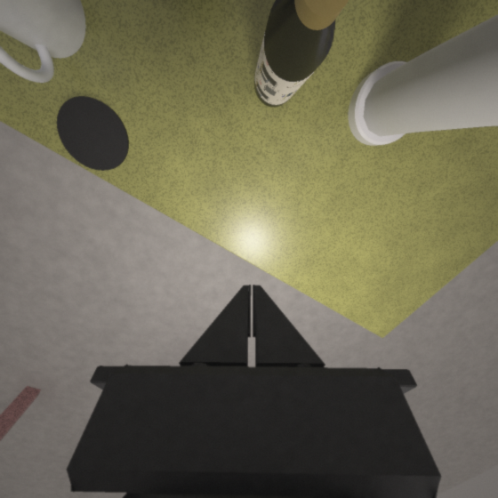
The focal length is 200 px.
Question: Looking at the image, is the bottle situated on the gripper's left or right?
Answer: right

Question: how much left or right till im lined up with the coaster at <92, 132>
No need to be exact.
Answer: 209 mm left

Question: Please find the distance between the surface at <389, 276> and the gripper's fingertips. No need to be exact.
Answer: 387 mm

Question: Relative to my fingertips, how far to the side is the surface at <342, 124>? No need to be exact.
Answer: 126 mm right

